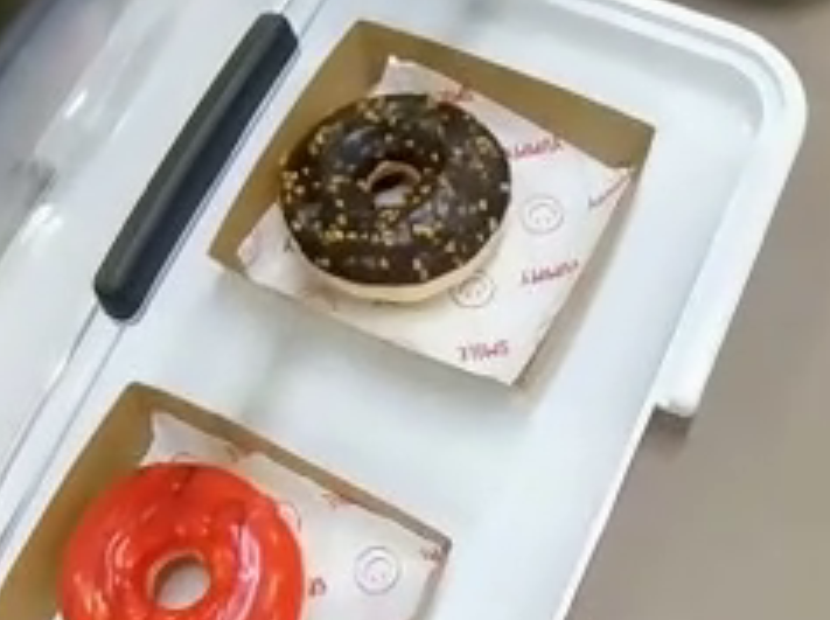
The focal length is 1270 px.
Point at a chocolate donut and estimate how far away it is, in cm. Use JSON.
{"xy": [397, 187], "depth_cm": 50.5}
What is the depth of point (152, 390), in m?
0.46
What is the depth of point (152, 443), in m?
0.47
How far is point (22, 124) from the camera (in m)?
0.36
